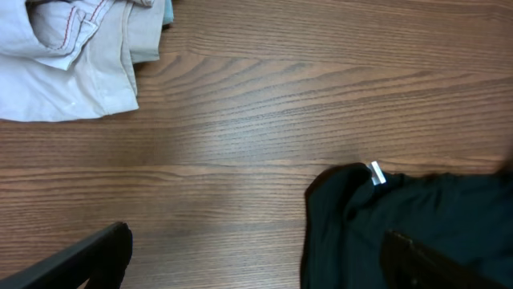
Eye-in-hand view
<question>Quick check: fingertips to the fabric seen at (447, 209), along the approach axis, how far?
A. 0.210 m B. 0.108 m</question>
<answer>A.</answer>
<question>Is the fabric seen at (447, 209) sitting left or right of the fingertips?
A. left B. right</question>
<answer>B.</answer>
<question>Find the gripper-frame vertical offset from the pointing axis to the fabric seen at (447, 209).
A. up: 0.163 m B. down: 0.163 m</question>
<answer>B.</answer>
